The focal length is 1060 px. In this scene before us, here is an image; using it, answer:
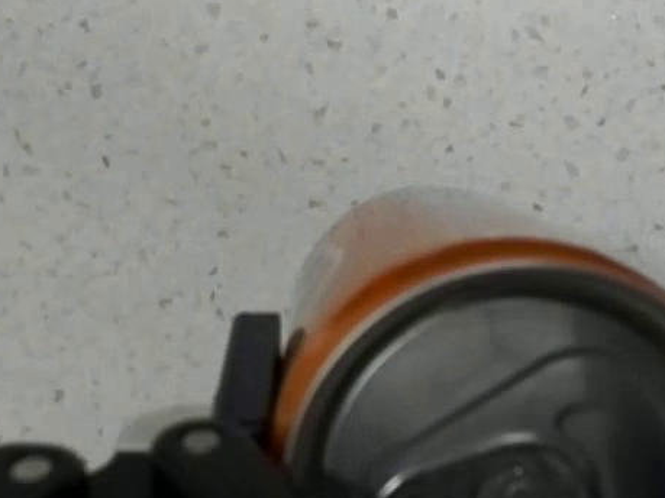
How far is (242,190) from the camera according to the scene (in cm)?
26.0

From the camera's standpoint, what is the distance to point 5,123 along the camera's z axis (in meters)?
0.255

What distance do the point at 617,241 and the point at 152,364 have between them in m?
0.119

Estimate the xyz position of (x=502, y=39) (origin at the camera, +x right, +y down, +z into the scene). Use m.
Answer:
(0.040, -0.049, 0.255)

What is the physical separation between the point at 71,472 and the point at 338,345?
34 millimetres

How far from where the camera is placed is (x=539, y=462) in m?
0.126

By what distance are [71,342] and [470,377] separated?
0.162 meters

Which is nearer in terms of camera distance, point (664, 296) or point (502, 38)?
point (664, 296)

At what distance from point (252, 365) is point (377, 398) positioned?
2.5cm

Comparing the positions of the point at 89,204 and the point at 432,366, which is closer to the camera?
the point at 432,366

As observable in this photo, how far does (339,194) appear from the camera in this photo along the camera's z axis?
0.261 meters

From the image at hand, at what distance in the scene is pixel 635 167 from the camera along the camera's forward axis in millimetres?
262

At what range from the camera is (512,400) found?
126 millimetres

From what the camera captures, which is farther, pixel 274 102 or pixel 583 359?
pixel 274 102

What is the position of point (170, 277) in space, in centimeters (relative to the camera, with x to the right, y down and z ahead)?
(-4.1, 0.7, 26.3)

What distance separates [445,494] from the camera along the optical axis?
126 mm

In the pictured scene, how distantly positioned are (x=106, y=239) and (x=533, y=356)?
6.18 inches

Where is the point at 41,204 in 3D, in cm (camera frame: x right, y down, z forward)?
(-7.2, -1.1, 25.9)

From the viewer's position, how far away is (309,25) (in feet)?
0.830

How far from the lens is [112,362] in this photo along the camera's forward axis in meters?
0.267
